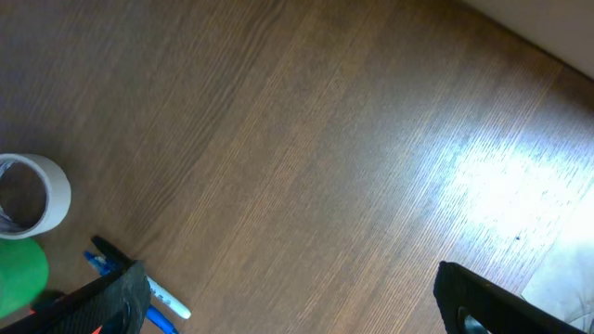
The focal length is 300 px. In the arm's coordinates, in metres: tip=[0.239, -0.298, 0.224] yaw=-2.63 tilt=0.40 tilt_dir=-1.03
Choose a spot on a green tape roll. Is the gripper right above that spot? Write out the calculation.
Green tape roll: at (23, 261)
Spot straight below the gripper: (298, 192)
Error right in the image ≈ -0.289 m
Error up in the image ≈ -0.072 m
Image right, in the arm's axes = (cos(yaw), sin(yaw)) = (cos(-2.63), sin(-2.63)) = (-0.872, -0.490)
Image up, in the arm's axes = (-sin(yaw), cos(yaw)) = (0.490, -0.872)
Move = error right * image right + error up * image up = -0.289 * (-0.872, -0.490) + (-0.072) * (0.490, -0.872) = (0.217, 0.204) m
Goal = tip + move = (0.239, -0.298) + (0.217, 0.204) = (0.456, -0.094) m
Distance to move = sqrt(0.217^2 + 0.204^2) = 0.298 m
Lined up (within 0.02 m)? 0.298 >= 0.02, so no
